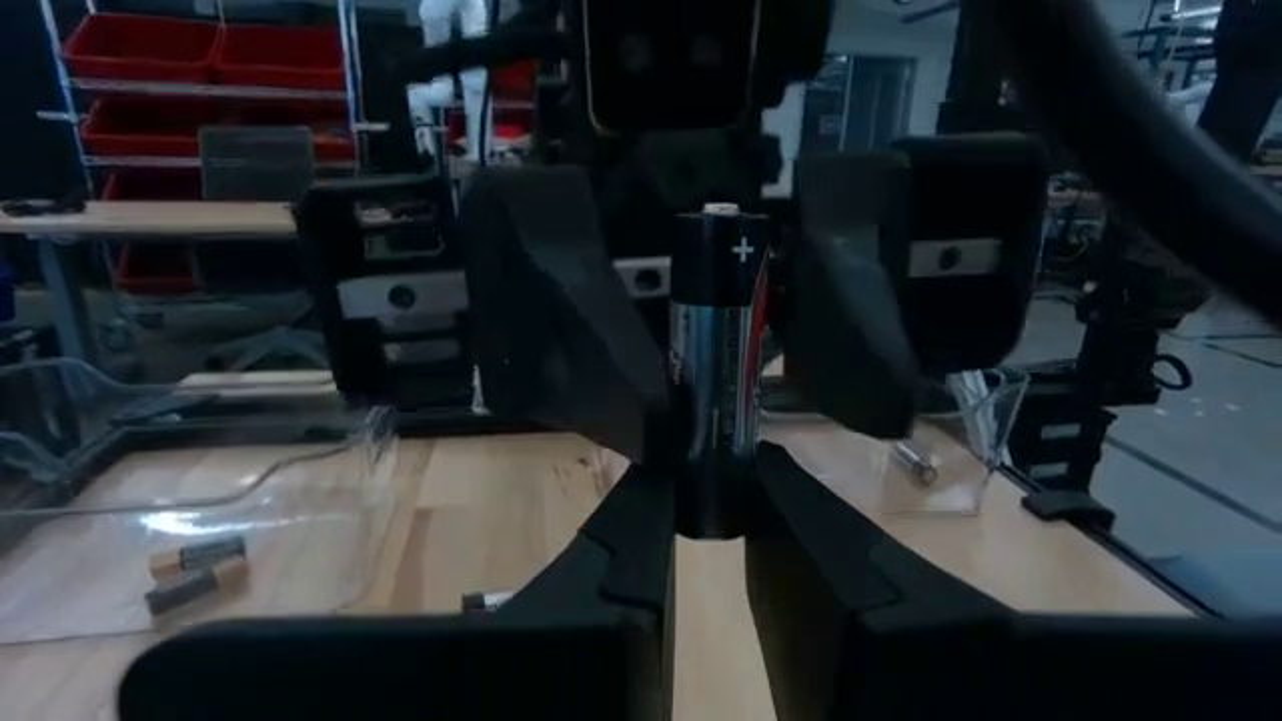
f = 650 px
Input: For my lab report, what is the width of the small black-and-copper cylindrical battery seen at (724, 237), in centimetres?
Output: roughly 1.4 cm
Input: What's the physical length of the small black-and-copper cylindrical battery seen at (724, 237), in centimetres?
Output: roughly 4.9 cm
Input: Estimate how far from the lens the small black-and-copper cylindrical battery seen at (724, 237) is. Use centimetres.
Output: roughly 9.0 cm
